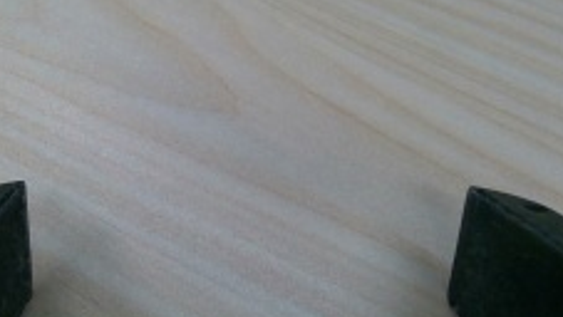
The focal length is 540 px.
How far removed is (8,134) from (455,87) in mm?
104

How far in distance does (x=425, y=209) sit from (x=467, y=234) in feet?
0.098

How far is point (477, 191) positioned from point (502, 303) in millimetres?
16

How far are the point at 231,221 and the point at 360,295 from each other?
2.9 centimetres

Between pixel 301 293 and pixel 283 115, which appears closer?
pixel 301 293

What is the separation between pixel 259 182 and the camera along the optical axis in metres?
0.116

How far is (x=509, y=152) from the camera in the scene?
0.129 meters

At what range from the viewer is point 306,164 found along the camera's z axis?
0.120 meters

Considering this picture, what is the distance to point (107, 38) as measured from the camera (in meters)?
0.129

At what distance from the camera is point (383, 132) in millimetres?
127

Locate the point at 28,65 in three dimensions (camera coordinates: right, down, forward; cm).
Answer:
(-6.0, -2.2, 12.1)

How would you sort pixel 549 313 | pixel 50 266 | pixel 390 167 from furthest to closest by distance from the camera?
pixel 390 167 → pixel 50 266 → pixel 549 313

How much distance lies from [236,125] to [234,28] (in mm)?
29

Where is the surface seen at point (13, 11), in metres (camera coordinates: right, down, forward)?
(-0.068, -0.038, 0.129)

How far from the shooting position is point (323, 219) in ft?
0.373

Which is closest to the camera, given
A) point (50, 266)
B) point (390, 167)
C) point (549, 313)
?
point (549, 313)

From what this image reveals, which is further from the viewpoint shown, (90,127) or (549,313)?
(90,127)

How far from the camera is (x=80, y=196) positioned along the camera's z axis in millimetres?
107

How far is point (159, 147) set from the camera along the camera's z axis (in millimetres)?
116

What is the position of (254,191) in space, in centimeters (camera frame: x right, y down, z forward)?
(-0.6, 0.7, 11.4)

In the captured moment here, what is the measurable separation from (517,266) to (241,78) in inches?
2.86

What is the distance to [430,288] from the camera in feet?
0.360

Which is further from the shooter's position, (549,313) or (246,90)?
(246,90)
